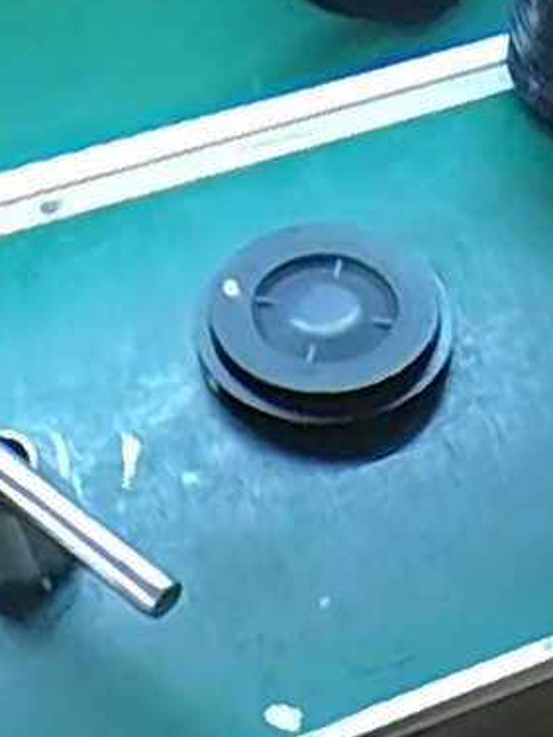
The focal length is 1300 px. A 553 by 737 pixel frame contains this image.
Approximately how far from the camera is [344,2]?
86.1 cm

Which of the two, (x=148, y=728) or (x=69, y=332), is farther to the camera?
(x=69, y=332)

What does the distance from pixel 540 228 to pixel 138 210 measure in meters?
0.217

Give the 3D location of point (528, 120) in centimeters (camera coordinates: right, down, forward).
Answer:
(14.8, -14.5, 76.7)

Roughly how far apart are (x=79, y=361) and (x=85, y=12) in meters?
0.340

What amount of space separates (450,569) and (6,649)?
19.3 cm

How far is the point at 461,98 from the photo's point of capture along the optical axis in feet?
2.550

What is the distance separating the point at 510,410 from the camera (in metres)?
0.620

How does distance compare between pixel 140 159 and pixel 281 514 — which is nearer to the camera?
pixel 281 514

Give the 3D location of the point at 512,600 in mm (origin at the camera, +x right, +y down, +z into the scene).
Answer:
(100, 98, 543)

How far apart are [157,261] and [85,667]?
0.231 m

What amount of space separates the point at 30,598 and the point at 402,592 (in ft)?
0.531

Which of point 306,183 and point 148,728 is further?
point 306,183

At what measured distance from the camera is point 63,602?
557mm

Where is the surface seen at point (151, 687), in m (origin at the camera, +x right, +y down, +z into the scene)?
(-0.052, 0.132, 0.533)

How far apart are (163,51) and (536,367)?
387 mm

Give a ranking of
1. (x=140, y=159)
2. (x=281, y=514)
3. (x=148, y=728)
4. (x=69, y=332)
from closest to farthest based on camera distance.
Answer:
(x=148, y=728) < (x=281, y=514) < (x=69, y=332) < (x=140, y=159)

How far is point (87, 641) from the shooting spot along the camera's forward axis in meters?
0.546

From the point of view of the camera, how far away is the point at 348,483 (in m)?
0.596

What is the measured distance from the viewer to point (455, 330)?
63.9 cm

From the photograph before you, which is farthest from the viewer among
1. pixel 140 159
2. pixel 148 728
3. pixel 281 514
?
pixel 140 159

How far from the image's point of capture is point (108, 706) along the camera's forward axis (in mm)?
527

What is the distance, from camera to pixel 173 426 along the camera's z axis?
617mm
